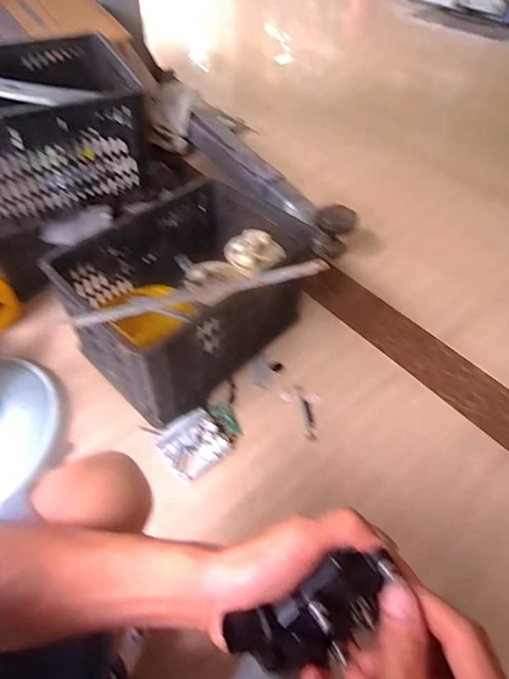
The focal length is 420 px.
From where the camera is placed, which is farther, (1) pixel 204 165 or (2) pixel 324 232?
(1) pixel 204 165

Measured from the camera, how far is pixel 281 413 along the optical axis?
0.944m

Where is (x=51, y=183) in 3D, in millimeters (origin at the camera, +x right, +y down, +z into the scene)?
(-472, -363, 952)

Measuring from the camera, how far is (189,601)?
0.920 ft

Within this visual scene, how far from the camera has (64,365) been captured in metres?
1.030

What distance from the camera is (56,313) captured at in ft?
3.522

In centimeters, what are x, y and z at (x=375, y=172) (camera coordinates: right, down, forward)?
(47.1, -65.8, 165.2)

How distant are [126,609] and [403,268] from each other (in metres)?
1.189

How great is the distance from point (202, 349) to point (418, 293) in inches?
28.31

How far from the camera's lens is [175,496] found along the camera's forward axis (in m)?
0.820

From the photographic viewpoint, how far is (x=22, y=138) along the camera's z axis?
0.832m

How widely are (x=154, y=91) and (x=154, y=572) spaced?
5.993 ft

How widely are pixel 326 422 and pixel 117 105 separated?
82.1 centimetres

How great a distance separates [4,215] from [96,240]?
247 millimetres

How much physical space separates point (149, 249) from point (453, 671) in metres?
0.978

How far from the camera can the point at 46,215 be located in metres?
0.992

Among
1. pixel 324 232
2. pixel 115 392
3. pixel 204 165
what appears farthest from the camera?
pixel 204 165

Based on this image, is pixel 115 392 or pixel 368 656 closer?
pixel 368 656

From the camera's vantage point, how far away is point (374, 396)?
983mm

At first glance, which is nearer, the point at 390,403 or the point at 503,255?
the point at 390,403

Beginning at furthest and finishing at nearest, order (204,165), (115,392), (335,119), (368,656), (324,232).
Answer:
(335,119) → (204,165) → (324,232) → (115,392) → (368,656)

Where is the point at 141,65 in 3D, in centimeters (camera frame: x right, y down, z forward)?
(-41.5, -100.5, 149.4)

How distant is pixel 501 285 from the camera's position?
4.039 ft
